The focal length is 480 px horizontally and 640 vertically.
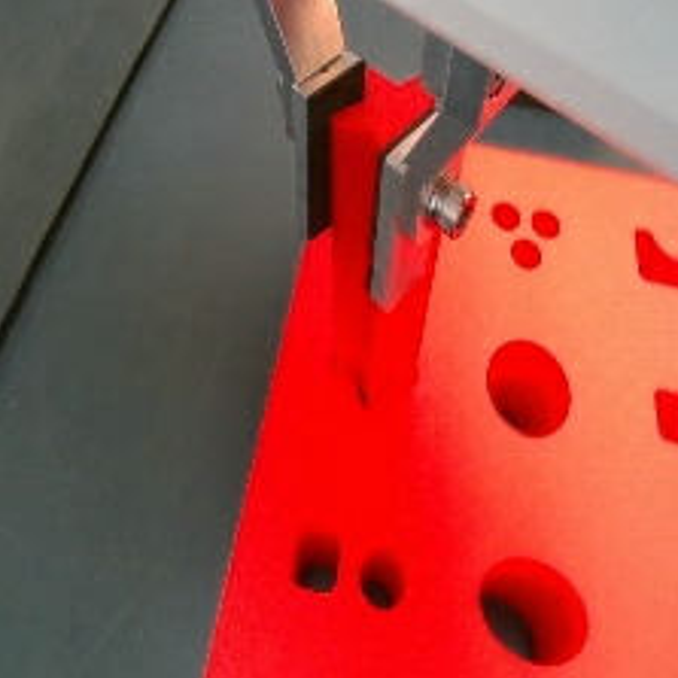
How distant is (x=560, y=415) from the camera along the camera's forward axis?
0.207m

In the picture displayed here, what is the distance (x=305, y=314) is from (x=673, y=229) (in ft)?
0.620

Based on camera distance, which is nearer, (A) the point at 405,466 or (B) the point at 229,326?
(A) the point at 405,466

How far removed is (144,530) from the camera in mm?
226

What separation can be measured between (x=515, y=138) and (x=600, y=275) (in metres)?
0.142

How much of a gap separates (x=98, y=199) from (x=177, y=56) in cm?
12.5

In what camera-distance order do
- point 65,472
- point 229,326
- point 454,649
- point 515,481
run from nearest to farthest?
1. point 454,649
2. point 515,481
3. point 65,472
4. point 229,326

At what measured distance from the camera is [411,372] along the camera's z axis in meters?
0.196

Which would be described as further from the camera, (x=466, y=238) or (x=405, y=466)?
(x=466, y=238)

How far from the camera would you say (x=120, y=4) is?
36.5 cm

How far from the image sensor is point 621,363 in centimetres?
21.0

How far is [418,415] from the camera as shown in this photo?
7.81 inches

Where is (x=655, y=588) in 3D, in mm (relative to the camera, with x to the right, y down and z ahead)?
(113, 67, 171)

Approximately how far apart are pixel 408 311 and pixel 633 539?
0.107 metres

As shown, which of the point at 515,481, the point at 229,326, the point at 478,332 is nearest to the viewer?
the point at 515,481

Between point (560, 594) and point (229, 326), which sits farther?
point (229, 326)

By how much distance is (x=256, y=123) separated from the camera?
0.348m

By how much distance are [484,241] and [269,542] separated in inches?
5.86

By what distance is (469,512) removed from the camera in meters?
0.182

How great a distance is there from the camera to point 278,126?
0.346 m

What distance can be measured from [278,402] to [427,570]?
3.01 inches

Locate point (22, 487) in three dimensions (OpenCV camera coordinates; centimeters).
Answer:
(-15.9, 5.6, 23.4)

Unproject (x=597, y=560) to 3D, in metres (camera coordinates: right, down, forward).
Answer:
(0.095, 0.061, 0.175)
